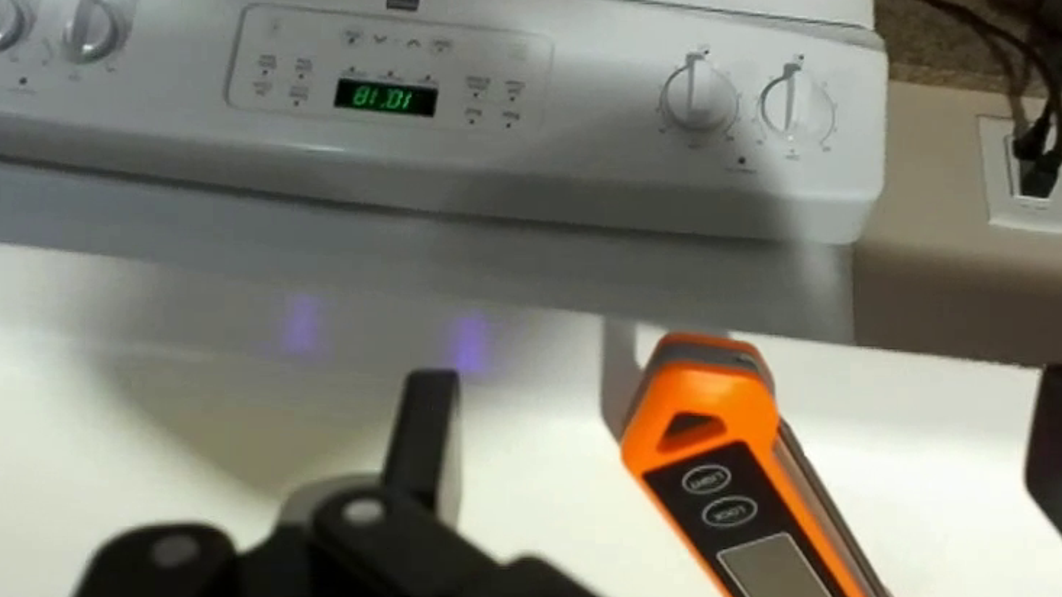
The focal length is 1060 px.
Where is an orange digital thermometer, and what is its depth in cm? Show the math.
Pixel: (713, 455)
Opposite edges: (690, 547), (814, 472)
Size in the image = √((814 - 690)² + (547 - 472)²) = 145 px
Physical size ≈ 3.7 cm
Depth = focal length × physical size / size in the image = 1060 × 3.7 / 145 = 27.0 cm
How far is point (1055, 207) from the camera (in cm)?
90.5
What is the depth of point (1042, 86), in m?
0.945
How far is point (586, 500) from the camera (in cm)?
29.1
